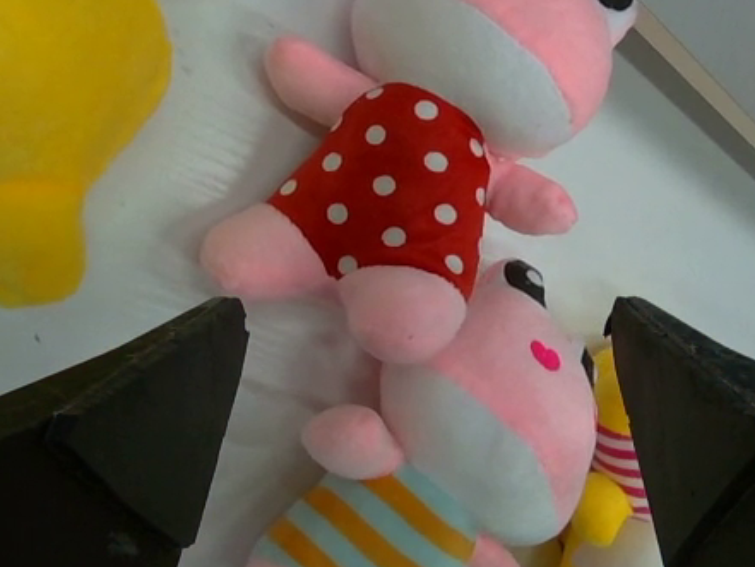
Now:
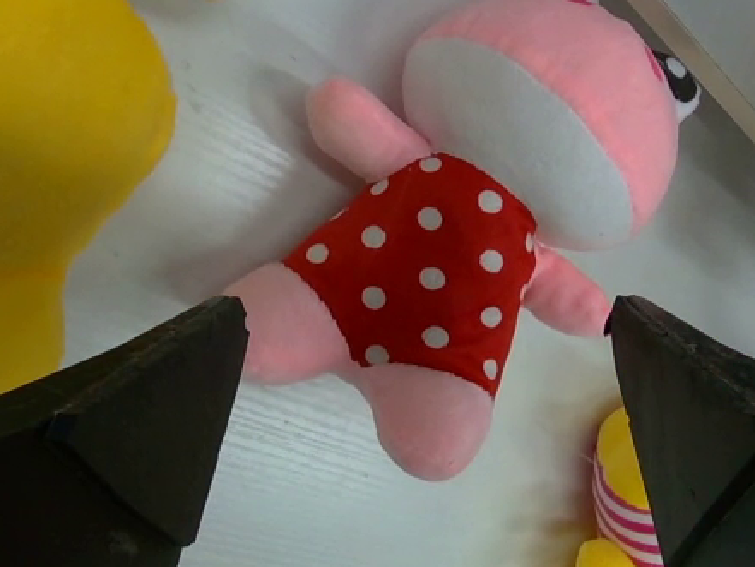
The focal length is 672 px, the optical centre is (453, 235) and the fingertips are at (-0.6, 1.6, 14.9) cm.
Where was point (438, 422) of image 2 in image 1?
[396, 304]
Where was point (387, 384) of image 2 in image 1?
[356, 286]
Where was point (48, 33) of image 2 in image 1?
out of view
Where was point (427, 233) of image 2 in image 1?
[374, 148]
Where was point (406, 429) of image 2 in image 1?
[370, 316]
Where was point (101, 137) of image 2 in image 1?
[113, 68]
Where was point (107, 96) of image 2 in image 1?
[115, 31]
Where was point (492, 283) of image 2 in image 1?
[440, 182]
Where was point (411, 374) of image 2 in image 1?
[376, 273]
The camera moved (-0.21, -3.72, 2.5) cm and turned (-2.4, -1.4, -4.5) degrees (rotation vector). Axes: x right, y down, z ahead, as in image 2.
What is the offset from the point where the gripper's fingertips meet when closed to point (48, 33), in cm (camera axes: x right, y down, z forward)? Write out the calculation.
Same point in image 1: out of view, so can't triangulate
Depth by eye ≈ 13.8 cm
Right of the camera = (x − centre x) × depth / focal length = (48 − 453) × 13.8 / 672 = -8.3 cm
Down from the camera = (y − centre y) × depth / focal length = (33 − 235) × 13.8 / 672 = -4.1 cm
Offset = (right, down, depth) − fingertips = (-8.3, -4.1, 13.8) − (-0.6, 1.6, 14.9) = (-7.7, -5.7, -1.1) cm
Would closing now pinch that exact spot? no
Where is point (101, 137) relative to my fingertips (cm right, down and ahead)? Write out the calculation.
Same point in image 1: (113, 68)
Lens distortion: small
Without the rotation = (113, 68) rotated by (2.4, 1.4, 4.5) degrees = (145, 14)
Disparity in y = 14 − 137 = -123 px
Pixels from centre = 14 − 235 = -221 px
Depth = (focal length × move down − pixels from centre × move ahead) / disparity = (672 × (-3.72) − (-221) × 2.5) / (-123) = (-2499.84 − (-552.5)) / (-123) = -1947.34 / (-123) = 15.8 cm
Right of the camera = (x − centre x) × depth / focal length = (101 − 453) × 15.8 / 672 = -8.3 cm
Down from the camera = (y − centre y) × depth / focal length = (137 − 235) × 15.8 / 672 = -2.3 cm
Offset = (right, down, depth) − fingertips = (-8.3, -2.3, 15.8) − (-0.6, 1.6, 14.9) = (-7.7, -3.9, 0.9) cm
Would closing now pinch that exact spot? no
